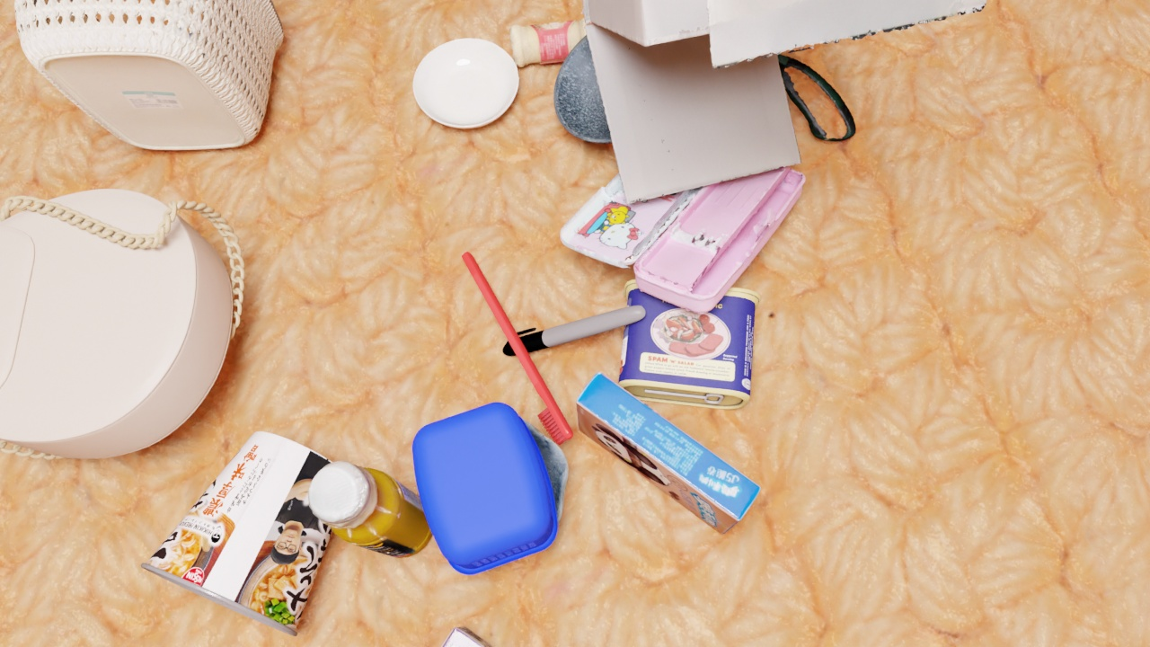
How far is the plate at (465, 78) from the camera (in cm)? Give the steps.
Edge pixels: (412, 83), (519, 83)
True size parallel to the image plane ≈ 10.6 cm
Apparent size = 519 - 412 = 107 px
Focal length ≈ 820 px
Distance = focal length · true size / apparent size = 820 · 10.6 / 107 = 81.2 cm
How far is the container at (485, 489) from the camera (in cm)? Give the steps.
Edge pixels: (460, 413), (511, 562)
True size parallel to the image plane ≈ 11.7 cm
Apparent size = √((511 - 460)² + (562 - 413)²) = 157 px
Distance = focal length · true size / apparent size = 820 · 11.7 / 157 = 61.1 cm
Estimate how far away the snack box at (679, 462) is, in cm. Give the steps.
Edge pixels: (580, 395), (745, 514)
True size parallel to the image plane ≈ 16.2 cm
Apparent size = √((745 - 580)² + (514 - 395)²) = 203 px
Distance = focal length · true size / apparent size = 820 · 16.2 / 203 = 65.4 cm
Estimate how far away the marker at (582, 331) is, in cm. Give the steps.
Edge pixels: (503, 346), (645, 314)
True size parallel to the image plane ≈ 12.4 cm
Apparent size = √((645 - 503)² + (346 - 314)²) = 146 px
Distance = focal length · true size / apparent size = 820 · 12.4 / 146 = 69.6 cm
